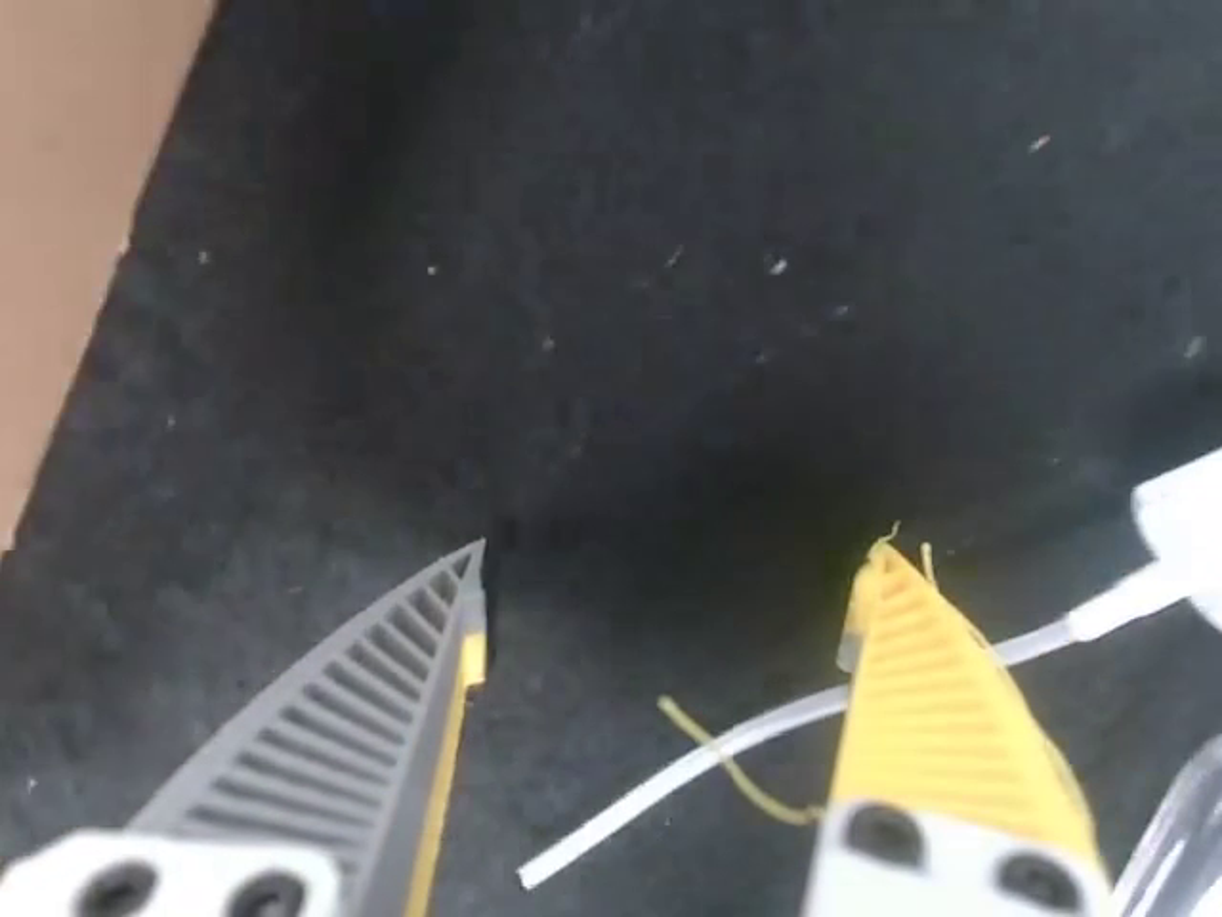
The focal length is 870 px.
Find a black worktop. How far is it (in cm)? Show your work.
Location: (764, 230)
Endpoints: (48, 458), (1198, 458)
Size in pixels = 1198 - 48 = 1150 px
Real size: about 16.6 cm
Distance = focal length * real size / size in pixels = 870 * 16.6 / 1150 = 12.6 cm
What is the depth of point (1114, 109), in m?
0.111
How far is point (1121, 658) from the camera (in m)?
0.131
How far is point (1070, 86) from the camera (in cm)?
11.1
